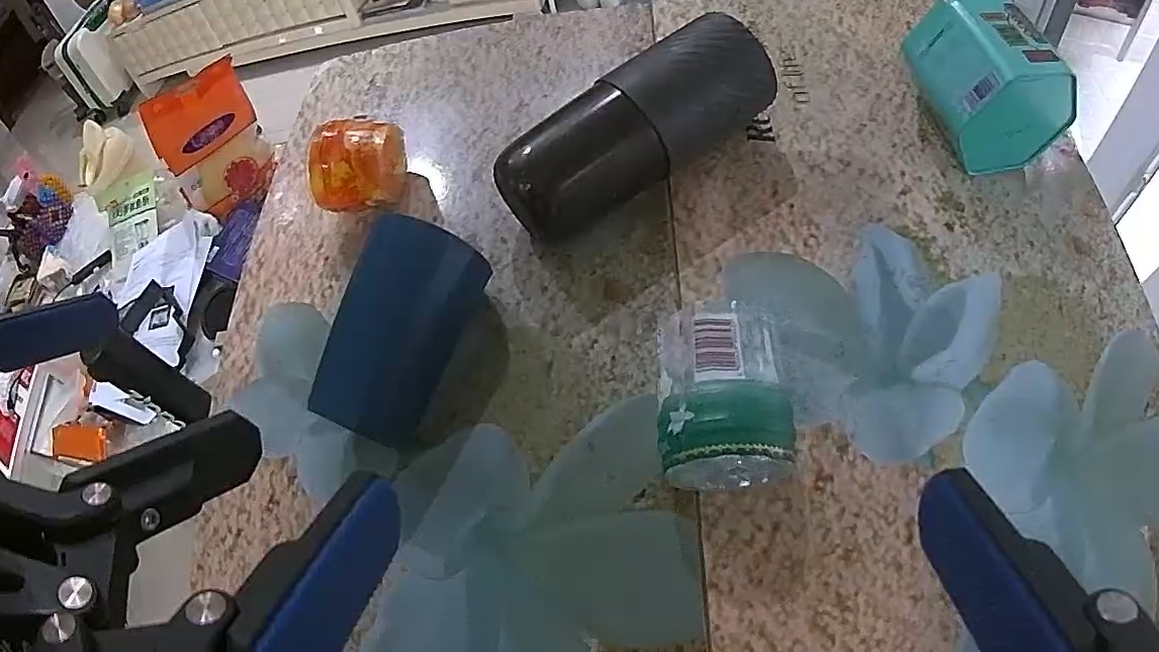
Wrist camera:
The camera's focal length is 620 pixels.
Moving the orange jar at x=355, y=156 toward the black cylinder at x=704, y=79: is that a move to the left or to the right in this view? right
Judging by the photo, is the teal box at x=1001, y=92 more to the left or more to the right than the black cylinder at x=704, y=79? right
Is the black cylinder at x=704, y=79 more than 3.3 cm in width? Yes
